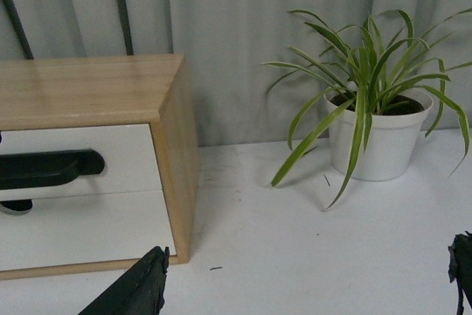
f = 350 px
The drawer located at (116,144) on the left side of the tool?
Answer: yes
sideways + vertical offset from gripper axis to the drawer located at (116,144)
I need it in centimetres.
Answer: left by 15.9, then down by 8.4
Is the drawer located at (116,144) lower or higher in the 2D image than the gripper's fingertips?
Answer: higher
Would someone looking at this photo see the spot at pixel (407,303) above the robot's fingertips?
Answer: no
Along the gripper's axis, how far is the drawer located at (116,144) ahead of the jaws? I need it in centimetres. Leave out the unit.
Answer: 24.0
